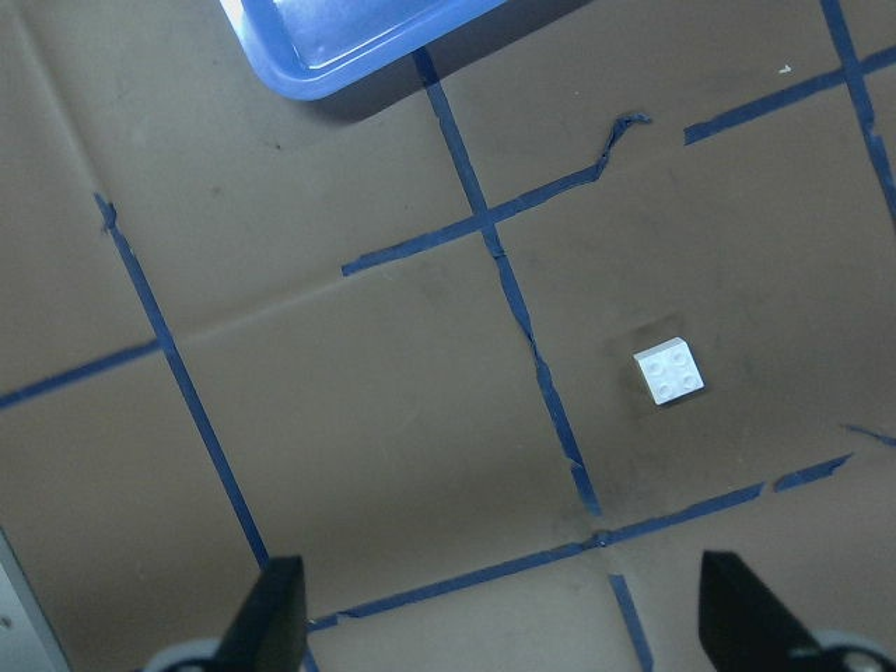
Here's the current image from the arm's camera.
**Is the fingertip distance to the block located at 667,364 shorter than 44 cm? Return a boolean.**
true

